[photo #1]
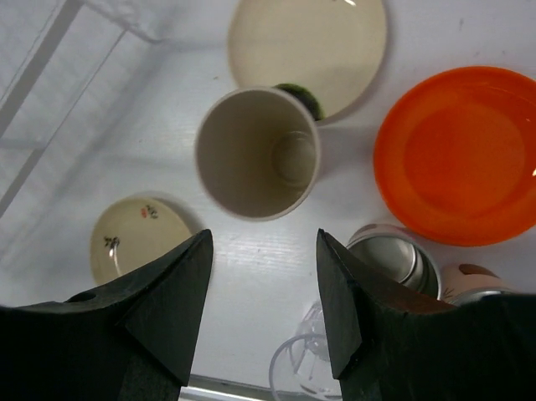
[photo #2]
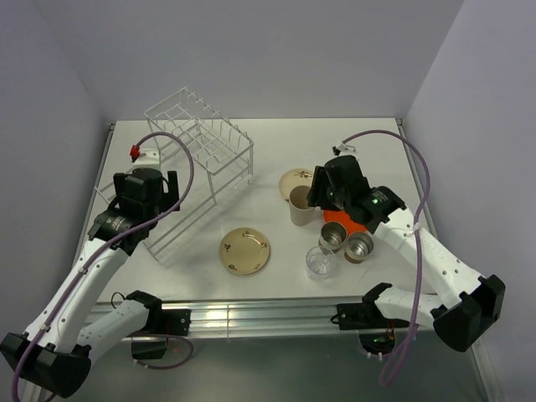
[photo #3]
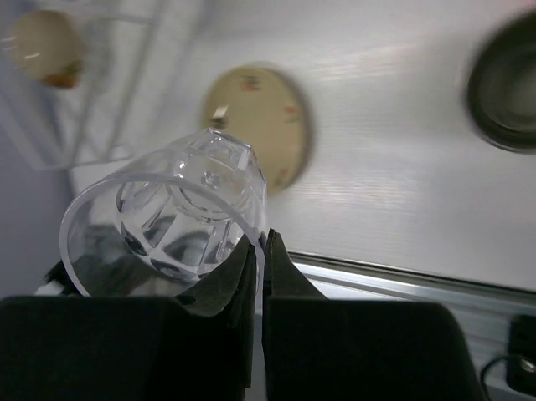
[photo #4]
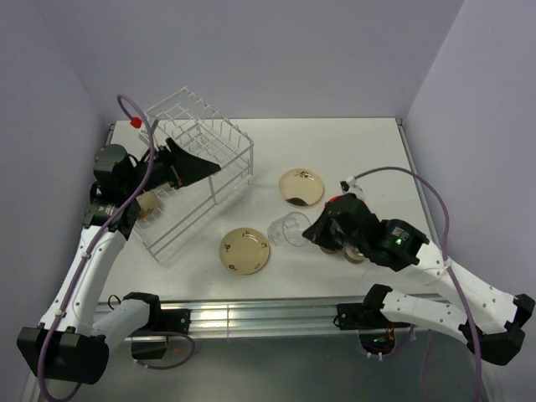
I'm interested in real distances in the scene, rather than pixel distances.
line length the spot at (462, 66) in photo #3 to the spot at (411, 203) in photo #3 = 124 mm
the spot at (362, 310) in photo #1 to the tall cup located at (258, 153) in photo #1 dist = 253 mm
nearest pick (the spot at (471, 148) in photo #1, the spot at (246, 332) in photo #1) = the spot at (471, 148) in photo #1
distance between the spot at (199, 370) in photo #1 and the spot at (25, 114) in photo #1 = 401 mm
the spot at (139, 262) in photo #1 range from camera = 398 mm
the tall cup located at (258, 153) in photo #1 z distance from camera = 313 mm
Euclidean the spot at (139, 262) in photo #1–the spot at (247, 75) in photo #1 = 253 mm
